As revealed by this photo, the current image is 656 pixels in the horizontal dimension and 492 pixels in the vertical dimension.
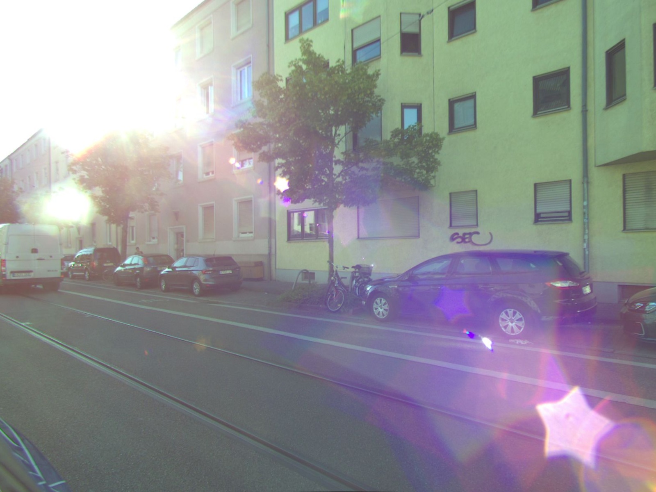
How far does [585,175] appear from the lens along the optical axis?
31.2 feet

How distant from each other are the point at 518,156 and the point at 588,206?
2.17m

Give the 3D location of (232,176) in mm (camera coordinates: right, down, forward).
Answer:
(-4554, -3270, 19920)

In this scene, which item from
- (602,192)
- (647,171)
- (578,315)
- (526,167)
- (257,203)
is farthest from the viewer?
(257,203)

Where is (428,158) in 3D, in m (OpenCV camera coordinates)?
(2.54, -2.15, 10.20)

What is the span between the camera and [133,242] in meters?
28.8

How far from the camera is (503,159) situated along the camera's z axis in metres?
10.9

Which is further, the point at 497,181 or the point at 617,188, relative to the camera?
the point at 497,181

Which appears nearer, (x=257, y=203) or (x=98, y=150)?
(x=257, y=203)

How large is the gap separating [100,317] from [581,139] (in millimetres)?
12095

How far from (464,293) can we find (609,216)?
465 cm

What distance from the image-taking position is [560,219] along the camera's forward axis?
9.94 m

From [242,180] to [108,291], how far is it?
7257 mm

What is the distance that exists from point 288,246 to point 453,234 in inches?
295

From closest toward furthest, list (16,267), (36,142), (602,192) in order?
(602,192) < (16,267) < (36,142)

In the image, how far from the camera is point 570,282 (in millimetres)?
6377

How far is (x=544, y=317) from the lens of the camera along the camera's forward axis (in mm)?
6473

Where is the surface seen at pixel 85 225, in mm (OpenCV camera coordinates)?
(-20015, -1637, 34940)

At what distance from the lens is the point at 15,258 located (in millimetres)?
14471

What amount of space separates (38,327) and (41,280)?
763 cm

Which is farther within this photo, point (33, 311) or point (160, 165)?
point (160, 165)

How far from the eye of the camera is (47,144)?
4295 centimetres

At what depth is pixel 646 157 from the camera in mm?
8631
